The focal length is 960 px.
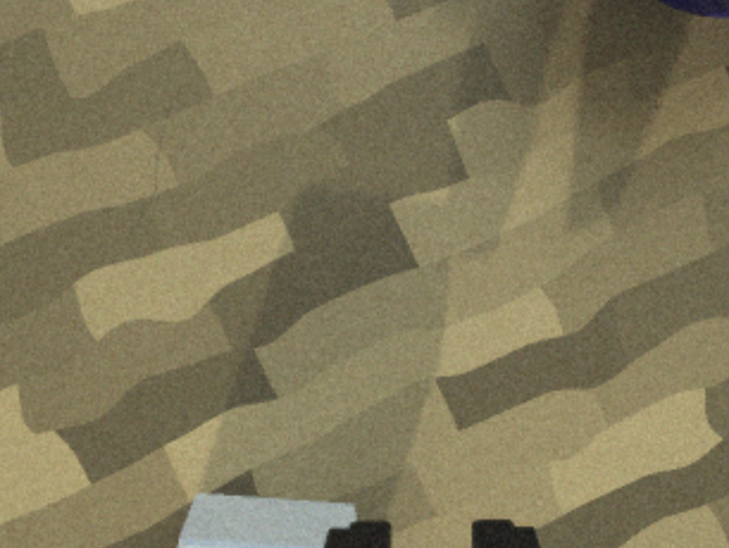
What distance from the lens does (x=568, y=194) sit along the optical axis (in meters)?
0.19

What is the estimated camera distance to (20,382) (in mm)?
182

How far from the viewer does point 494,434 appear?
189mm

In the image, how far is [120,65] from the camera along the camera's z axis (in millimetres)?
182

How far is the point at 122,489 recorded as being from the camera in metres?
0.18

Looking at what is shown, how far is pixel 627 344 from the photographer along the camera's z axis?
19.0cm
